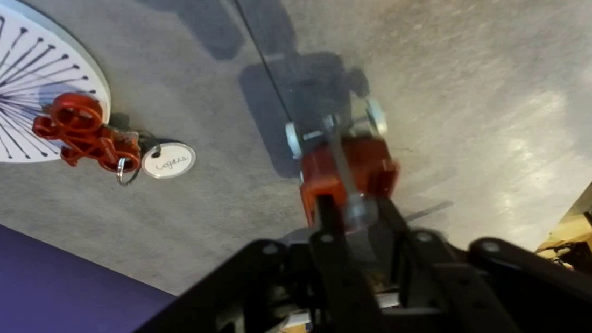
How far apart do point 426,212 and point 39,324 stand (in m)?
0.336

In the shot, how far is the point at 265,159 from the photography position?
0.253 metres

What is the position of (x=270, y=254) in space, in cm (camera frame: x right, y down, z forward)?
(-0.7, 2.6, 11.6)

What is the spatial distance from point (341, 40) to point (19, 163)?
0.623ft

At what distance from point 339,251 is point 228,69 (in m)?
0.108

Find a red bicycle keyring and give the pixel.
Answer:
[87, 133]

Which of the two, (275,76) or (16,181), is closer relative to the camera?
(275,76)

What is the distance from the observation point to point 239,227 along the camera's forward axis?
0.332m

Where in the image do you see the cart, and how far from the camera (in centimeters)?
(364, 157), 18.4 centimeters

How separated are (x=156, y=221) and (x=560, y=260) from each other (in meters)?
3.535

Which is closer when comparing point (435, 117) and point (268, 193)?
point (435, 117)

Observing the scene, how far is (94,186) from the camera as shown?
0.250 metres

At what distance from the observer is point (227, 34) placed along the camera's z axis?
17.0cm

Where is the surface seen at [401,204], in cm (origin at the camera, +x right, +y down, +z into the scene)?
(8.9, 3.2, 33.9)

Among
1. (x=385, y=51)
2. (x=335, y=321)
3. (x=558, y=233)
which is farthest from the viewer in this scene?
(x=558, y=233)

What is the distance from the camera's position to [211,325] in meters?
0.089

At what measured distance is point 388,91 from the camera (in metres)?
0.216

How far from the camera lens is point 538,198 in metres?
0.368

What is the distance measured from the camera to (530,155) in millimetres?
298
